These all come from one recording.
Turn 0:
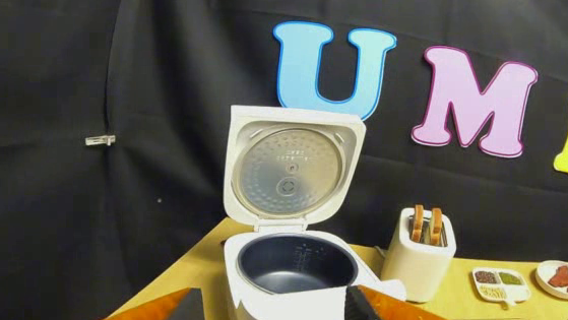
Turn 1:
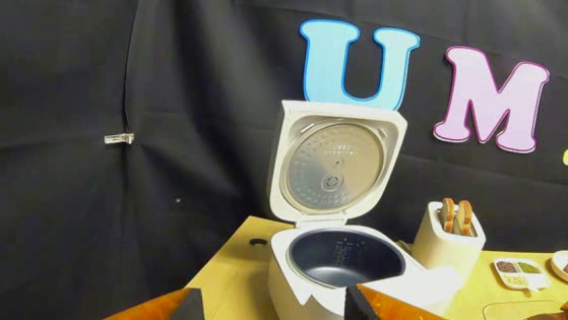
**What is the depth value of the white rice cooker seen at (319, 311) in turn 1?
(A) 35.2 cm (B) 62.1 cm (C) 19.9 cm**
A

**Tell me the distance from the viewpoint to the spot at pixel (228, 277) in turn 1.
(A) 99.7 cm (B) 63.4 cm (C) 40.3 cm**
B

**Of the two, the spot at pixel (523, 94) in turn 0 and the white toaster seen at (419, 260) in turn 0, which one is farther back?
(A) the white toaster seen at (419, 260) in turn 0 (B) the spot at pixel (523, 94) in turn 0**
B

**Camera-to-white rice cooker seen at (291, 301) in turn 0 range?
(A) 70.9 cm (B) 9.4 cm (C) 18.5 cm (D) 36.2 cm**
D

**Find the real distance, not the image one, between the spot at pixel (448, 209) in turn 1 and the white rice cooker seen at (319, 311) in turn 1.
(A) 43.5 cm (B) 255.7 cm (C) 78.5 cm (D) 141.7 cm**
A

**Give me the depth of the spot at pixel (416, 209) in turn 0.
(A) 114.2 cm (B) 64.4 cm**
B

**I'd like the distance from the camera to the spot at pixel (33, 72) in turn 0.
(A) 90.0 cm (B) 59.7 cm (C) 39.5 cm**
B

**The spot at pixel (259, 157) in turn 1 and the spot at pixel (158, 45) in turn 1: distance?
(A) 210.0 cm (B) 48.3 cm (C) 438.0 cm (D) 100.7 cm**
B

